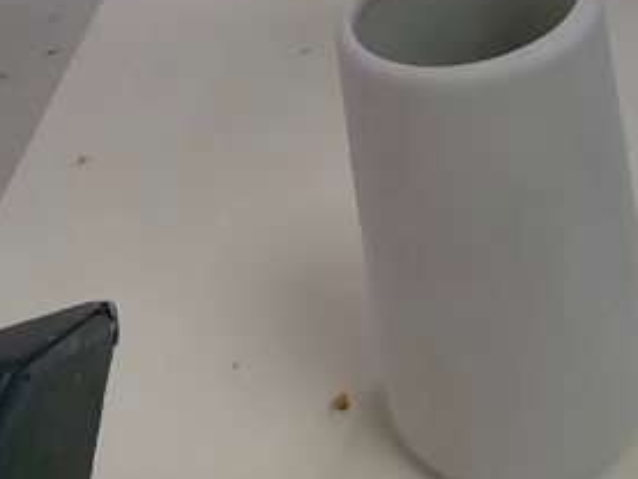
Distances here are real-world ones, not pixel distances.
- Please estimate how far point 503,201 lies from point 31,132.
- 34.0 cm.
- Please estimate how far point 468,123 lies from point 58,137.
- 32.4 cm.
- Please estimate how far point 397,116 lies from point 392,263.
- 4.2 cm.
